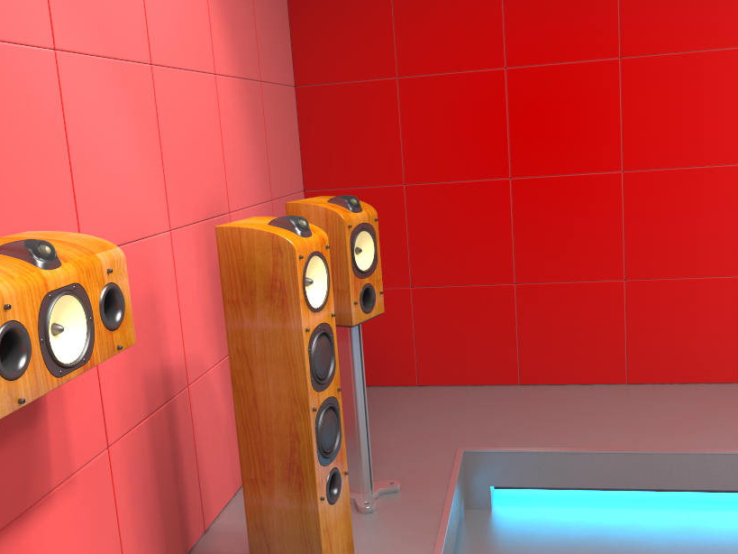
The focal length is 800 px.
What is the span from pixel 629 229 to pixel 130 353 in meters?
2.38

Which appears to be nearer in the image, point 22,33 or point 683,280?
point 22,33

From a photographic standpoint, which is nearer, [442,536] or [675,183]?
[442,536]

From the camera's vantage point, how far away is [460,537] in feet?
9.79

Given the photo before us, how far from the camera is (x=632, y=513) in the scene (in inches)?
121

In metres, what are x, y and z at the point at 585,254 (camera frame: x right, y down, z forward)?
(1.00, -0.10, 3.70)

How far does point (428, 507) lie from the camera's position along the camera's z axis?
2698mm

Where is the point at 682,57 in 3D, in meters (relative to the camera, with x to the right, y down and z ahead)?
(1.37, -0.96, 3.46)

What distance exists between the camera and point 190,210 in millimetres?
2616

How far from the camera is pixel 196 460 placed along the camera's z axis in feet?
8.53

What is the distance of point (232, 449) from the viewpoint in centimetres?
289

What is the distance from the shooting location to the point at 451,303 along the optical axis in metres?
3.87

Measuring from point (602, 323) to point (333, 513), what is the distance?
1.98 m

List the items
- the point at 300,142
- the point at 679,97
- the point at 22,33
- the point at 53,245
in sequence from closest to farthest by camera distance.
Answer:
1. the point at 53,245
2. the point at 22,33
3. the point at 679,97
4. the point at 300,142

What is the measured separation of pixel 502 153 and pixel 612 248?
0.67 metres

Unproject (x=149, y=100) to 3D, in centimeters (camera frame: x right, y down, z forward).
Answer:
(-65, -52, 236)

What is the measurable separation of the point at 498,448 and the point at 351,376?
0.78 m

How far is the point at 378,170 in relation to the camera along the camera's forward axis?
12.5ft

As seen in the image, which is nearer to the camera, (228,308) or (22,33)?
(22,33)

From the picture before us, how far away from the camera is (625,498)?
10.5 ft

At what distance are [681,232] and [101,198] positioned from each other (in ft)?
8.53

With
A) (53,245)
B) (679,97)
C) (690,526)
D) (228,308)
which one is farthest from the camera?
(679,97)

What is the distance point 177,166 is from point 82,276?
1.02 metres
